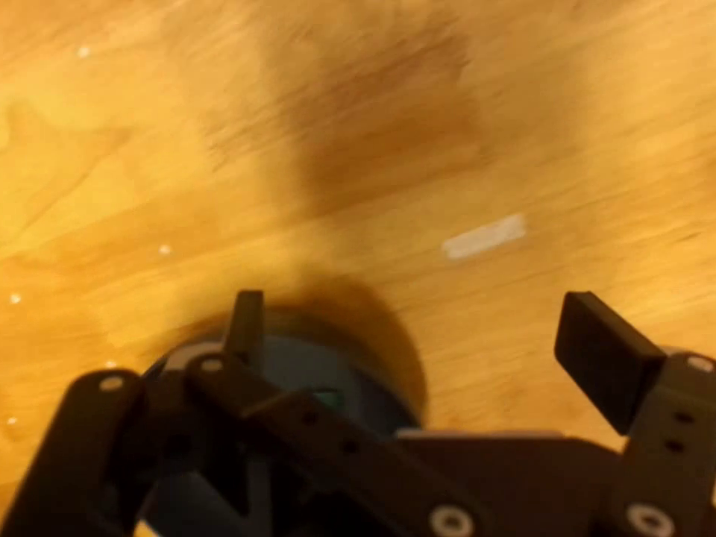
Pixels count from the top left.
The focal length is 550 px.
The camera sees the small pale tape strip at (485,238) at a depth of 29.4cm.
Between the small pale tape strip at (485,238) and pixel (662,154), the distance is 8.9cm.
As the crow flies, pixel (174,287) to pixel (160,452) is 21.5cm.
